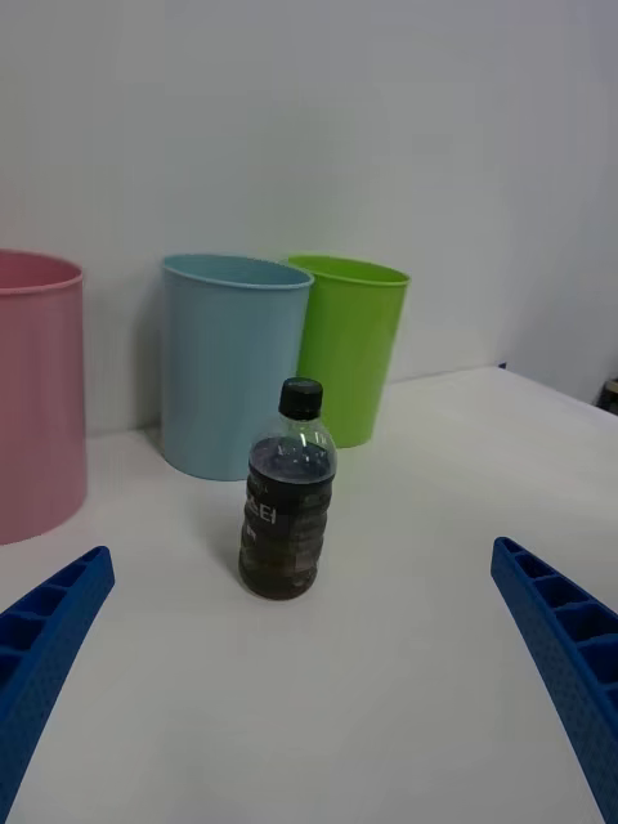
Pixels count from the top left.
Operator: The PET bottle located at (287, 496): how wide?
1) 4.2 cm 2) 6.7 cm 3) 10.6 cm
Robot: 2
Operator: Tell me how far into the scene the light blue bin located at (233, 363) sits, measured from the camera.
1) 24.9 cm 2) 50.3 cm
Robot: 2
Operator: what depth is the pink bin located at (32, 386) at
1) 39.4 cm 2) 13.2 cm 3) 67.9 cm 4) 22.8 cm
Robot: 1
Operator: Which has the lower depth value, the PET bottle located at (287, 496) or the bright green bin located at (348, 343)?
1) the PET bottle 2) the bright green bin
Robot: 1
